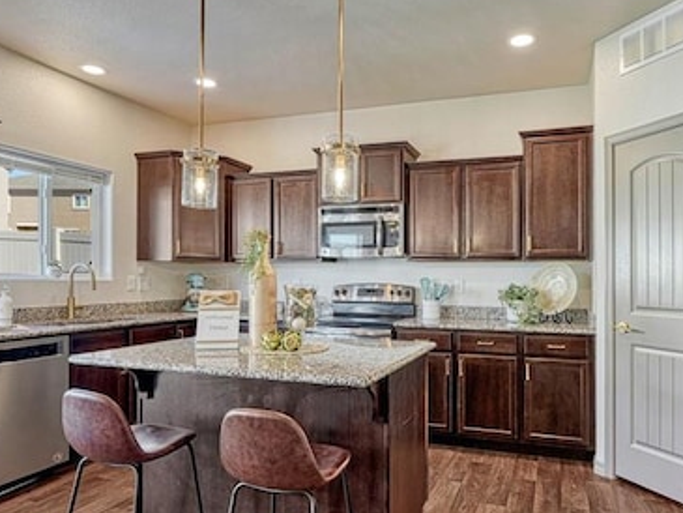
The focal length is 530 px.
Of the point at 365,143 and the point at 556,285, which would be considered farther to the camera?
the point at 365,143

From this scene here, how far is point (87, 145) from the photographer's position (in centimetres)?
472

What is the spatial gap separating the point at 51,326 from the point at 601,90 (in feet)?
13.4

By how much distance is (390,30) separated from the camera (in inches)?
140

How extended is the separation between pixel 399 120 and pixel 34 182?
313 cm

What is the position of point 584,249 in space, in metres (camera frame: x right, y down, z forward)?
(1.85, -0.04, 3.83)

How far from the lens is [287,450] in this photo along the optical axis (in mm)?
1735

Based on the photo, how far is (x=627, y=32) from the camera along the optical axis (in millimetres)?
3301

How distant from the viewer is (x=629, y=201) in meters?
3.23

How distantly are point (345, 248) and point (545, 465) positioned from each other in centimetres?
244

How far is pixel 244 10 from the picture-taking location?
3370mm

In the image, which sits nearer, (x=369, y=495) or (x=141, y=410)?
(x=369, y=495)

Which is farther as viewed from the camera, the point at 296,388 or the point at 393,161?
the point at 393,161

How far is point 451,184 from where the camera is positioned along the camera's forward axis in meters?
4.43

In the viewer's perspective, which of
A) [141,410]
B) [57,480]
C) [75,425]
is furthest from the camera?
[57,480]

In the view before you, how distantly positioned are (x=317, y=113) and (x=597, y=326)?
3397mm

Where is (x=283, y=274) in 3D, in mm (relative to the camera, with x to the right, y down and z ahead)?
(-569, 198, 5487)

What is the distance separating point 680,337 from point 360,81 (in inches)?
122

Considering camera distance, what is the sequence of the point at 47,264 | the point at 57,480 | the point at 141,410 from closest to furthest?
the point at 141,410, the point at 57,480, the point at 47,264

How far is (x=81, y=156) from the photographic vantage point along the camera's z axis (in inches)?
184

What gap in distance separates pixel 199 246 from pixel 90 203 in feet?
3.20

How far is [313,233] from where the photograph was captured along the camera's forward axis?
498cm

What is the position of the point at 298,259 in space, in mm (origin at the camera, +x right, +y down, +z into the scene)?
(-387, 41, 5104)
